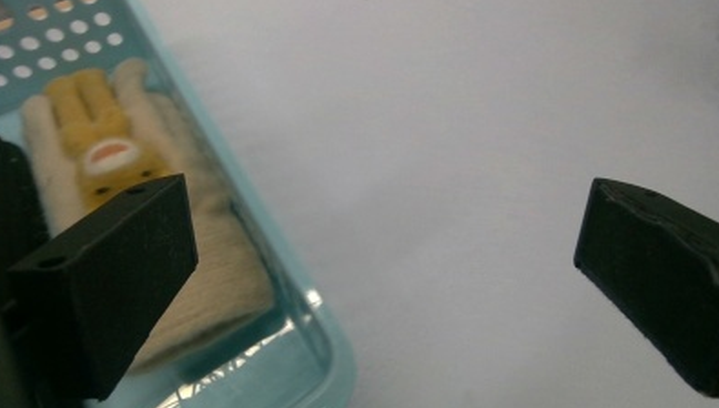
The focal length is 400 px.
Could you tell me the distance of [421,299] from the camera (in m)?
0.218

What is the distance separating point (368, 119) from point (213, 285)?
0.155 meters

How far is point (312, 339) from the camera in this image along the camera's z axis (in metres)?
0.197

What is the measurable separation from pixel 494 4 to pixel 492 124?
5.33 inches

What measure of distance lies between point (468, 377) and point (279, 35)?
10.83 inches

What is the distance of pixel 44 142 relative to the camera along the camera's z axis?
21.2 centimetres

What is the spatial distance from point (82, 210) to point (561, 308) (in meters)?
0.252

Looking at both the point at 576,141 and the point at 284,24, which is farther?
the point at 284,24

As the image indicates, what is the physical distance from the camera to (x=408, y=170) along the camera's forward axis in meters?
0.257

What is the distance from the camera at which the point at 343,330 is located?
0.209 m

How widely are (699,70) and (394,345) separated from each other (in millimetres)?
327

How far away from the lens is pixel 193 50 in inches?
11.82

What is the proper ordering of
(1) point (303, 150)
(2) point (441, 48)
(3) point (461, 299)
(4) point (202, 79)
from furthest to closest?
(2) point (441, 48) → (4) point (202, 79) → (1) point (303, 150) → (3) point (461, 299)

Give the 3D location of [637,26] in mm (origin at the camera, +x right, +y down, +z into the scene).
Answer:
(237, -151, 331)

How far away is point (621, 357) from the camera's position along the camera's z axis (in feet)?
0.680

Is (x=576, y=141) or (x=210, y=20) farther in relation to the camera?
(x=210, y=20)

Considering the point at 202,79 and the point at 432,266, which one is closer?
the point at 432,266

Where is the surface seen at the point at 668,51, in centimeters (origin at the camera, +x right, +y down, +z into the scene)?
(25.3, -12.4, 31.8)

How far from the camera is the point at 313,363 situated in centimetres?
19.6

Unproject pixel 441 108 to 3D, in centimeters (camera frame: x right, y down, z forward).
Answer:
(5.9, -6.9, 28.3)

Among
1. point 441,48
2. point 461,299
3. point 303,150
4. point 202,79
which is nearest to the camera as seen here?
point 461,299

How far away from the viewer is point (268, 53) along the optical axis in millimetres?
302

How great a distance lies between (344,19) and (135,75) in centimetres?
16.8
